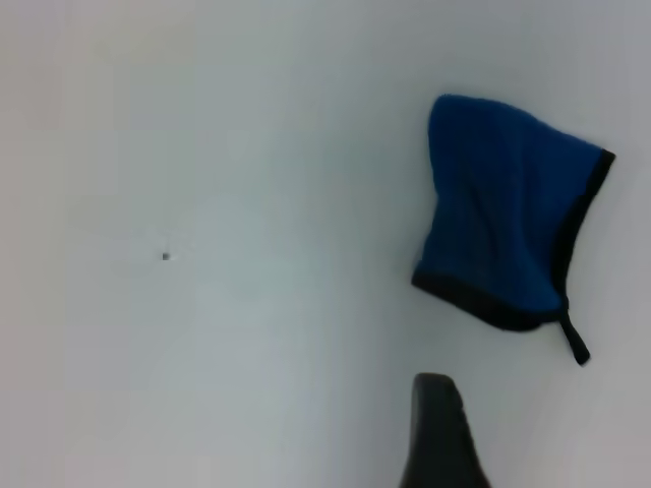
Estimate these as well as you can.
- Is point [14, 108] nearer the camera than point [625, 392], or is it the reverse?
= point [14, 108]
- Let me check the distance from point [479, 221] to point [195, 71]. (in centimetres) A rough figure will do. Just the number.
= 18
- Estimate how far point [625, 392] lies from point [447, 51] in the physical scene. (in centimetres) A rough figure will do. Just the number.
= 24
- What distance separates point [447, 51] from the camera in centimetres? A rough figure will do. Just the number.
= 35
